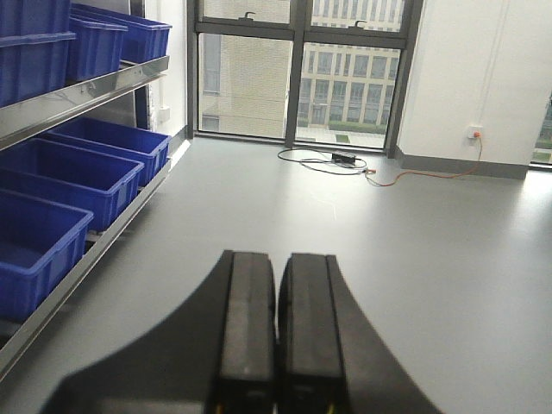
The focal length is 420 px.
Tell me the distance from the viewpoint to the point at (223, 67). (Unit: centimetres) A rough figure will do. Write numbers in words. three hundred twenty-seven centimetres
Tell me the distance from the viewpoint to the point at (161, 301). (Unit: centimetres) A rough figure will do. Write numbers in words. one hundred fifty-eight centimetres
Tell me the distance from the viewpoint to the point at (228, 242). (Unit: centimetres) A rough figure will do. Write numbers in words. two hundred four centimetres
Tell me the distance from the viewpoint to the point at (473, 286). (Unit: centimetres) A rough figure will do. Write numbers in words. one hundred seventy-six centimetres
